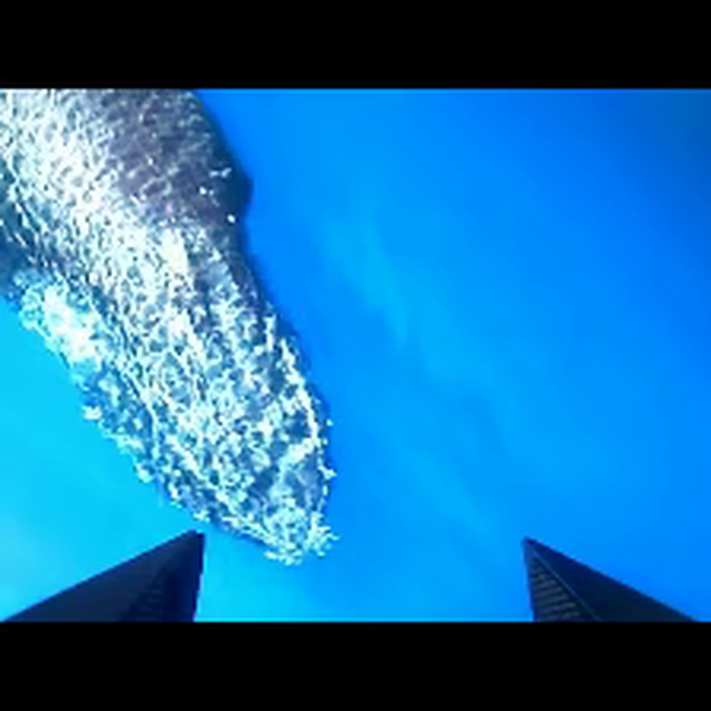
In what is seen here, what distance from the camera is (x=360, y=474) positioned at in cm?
45.6

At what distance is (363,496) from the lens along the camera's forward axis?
0.455 metres

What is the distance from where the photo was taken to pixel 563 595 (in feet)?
0.451

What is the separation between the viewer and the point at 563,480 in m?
0.489

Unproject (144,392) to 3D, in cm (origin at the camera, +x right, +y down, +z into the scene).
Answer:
(-9.5, -0.2, 42.3)

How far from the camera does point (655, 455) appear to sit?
505 millimetres

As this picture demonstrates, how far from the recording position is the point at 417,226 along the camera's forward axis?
472 mm

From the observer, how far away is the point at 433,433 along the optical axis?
0.468 metres

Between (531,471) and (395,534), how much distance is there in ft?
0.340

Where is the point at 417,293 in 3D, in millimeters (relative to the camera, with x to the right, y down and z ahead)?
(70, -66, 470)

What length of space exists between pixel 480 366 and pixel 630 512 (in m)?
0.147

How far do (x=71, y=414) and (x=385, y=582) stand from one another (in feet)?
0.710

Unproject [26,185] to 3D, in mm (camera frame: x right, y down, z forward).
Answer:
(-160, -119, 415)

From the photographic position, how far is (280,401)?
1.448 ft

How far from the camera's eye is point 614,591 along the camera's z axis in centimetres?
12.9

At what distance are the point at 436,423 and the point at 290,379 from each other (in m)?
0.101

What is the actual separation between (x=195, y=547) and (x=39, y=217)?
0.317 m

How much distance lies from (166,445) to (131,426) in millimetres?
23
